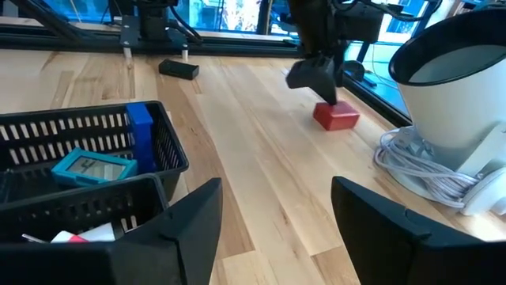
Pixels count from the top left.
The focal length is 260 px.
**Question:** When rendering a z-buffer whose values increase with distance from the camera, which has the smaller value, the blue block located at (141, 119) or the red charger?
A) the blue block B) the red charger
**Answer:** A

**Question:** Would light from a torch held at the blue block located at (141, 119) have to travel right or left across the picture to reach the red charger?
A) right B) left
**Answer:** A

**Question:** Could a small rightward step, from the camera's view, help line the gripper up with the blue block located at (141, 119)?
A) no B) yes
**Answer:** A

**Question:** Turned upside down, would this picture show the red charger on the gripper's left?
A) yes B) no
**Answer:** A

**Question:** If depth keying removed only the more distant of the blue block located at (141, 119) and the red charger, would the red charger disappear from the picture?
A) no B) yes
**Answer:** B

